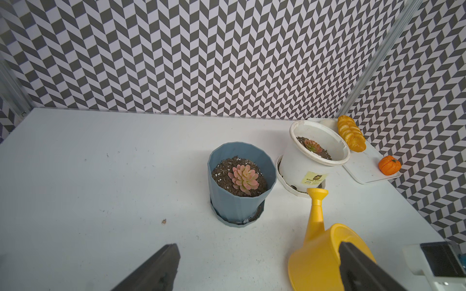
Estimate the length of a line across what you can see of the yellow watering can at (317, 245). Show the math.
True size ~ 12.8 cm
Edges: (288, 266), (345, 225)
Apparent size = sqrt((345 - 288)**2 + (266 - 225)**2) = 70 px
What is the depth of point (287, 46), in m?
0.581
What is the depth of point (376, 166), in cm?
68.7
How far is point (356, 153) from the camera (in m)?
0.720
